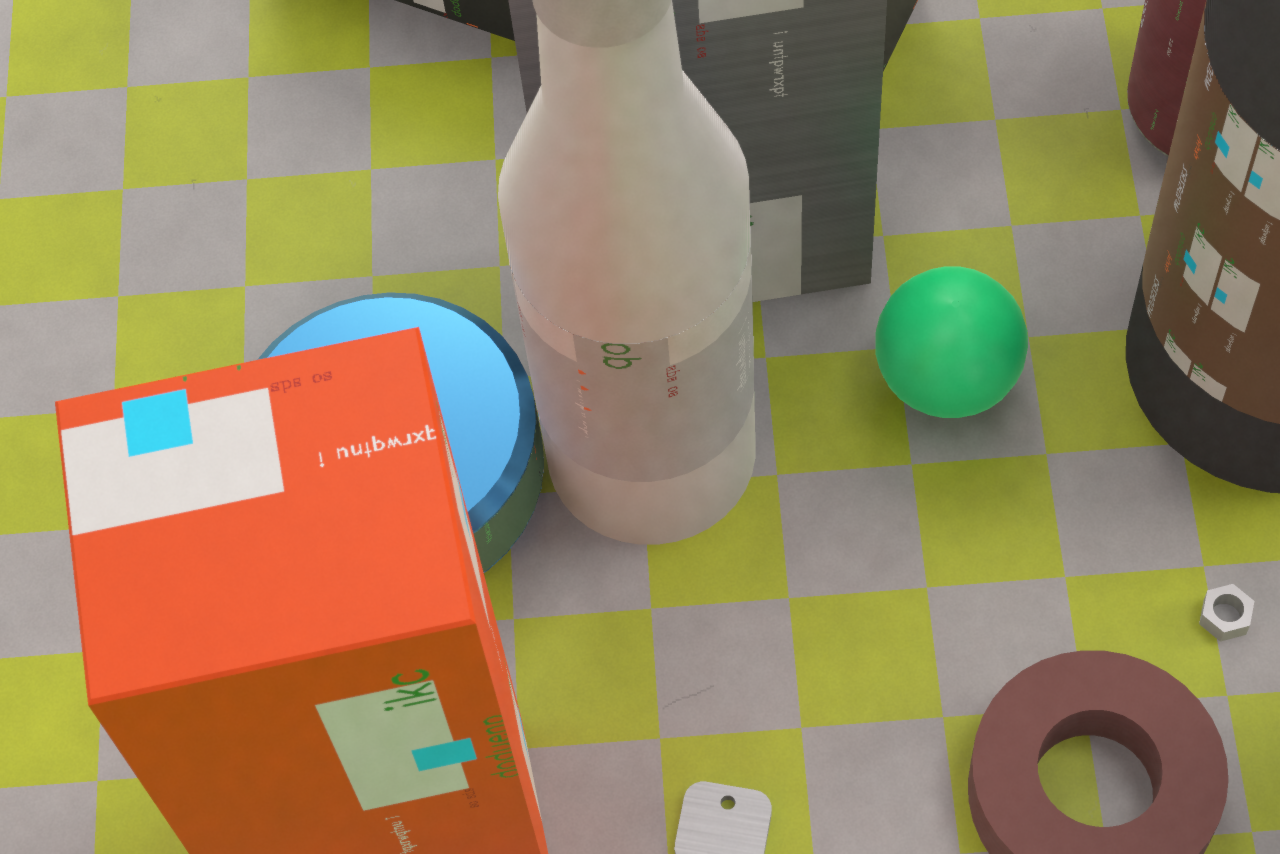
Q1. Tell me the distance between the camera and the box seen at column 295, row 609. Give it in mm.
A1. Relative to the camera, the box seen at column 295, row 609 sits at a depth of 464 mm.

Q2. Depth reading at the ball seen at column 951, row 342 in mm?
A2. Measured from the camera, the ball seen at column 951, row 342 is 683 mm away.

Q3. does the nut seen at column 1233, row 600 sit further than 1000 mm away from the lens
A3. No

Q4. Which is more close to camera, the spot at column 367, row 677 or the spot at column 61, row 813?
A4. Out of the spot at column 367, row 677 and the spot at column 61, row 813, closest to the camera is the spot at column 367, row 677.

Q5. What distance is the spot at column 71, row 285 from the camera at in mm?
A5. The estimated depth of the spot at column 71, row 285 from the camera is 754 mm.

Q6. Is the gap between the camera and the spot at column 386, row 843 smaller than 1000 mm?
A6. Yes

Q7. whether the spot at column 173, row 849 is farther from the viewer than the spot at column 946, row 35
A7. No

